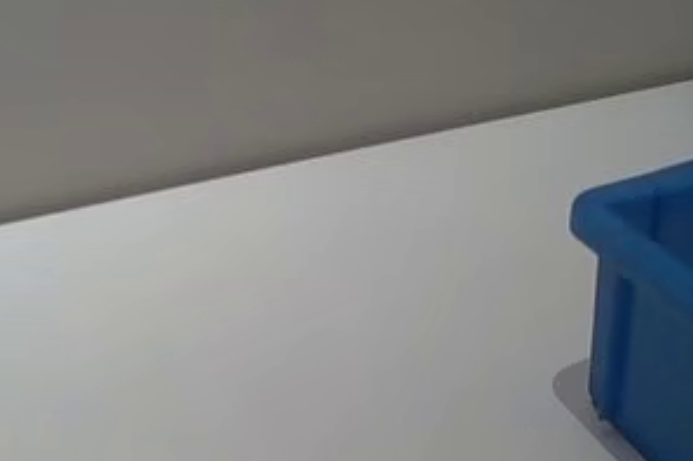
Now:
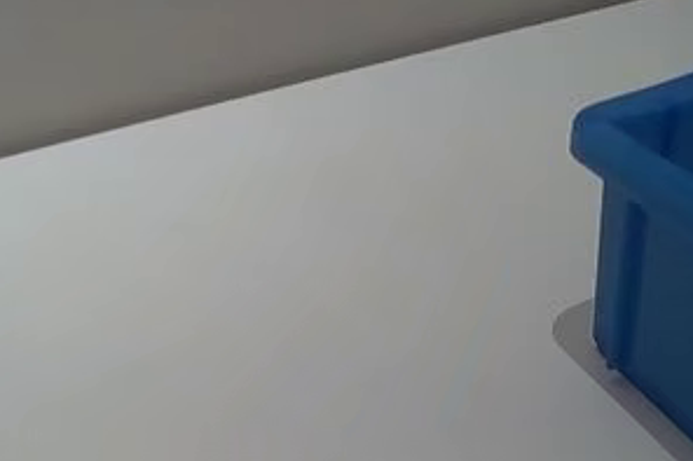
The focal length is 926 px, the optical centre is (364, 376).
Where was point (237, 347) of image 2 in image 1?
[270, 389]
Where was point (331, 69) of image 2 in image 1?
[361, 141]
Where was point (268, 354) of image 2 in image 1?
[297, 397]
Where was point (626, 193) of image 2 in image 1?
[616, 268]
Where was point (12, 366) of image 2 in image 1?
[69, 397]
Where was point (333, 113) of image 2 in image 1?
[362, 183]
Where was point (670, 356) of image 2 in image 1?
[653, 411]
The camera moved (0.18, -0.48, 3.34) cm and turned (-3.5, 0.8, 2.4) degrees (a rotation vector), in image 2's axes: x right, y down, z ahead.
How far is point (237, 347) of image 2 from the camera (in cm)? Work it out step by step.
Same point in image 1: (270, 389)
Lens distortion: small
Without the rotation = (270, 389) rotated by (3.5, -0.8, -2.4) degrees = (256, 337)
Disparity in x = 256 - 237 = 19 px
Pixels from centre = 256 - 364 = -108 px
Depth = (focal length * move right - pixels from centre * move ahead) / disparity = (926 * 0.18 - (-108) * 3.34) / 19 = (166.68 - (-360.72)) / 19 = 527.4 / 19 = 27.8 cm
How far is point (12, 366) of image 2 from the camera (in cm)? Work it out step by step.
Same point in image 1: (69, 397)
Lens distortion: small
Without the rotation = (69, 397) rotated by (3.5, -0.8, -2.4) degrees = (55, 353)
Disparity in x = 55 - 12 = 43 px
Pixels from centre = 55 - 364 = -309 px
Depth = (focal length * move right - pixels from centre * move ahead) / disparity = (926 * 0.18 - (-309) * 3.34) / 43 = (166.68 - (-1032.06)) / 43 = 1198.74 / 43 = 27.9 cm
